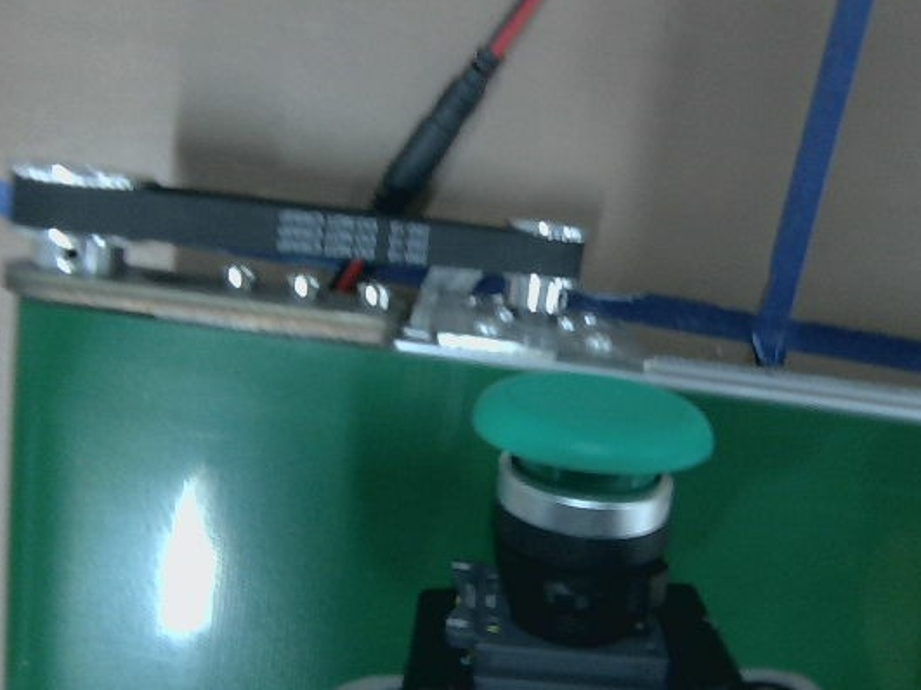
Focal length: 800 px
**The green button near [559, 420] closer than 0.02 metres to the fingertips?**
No.

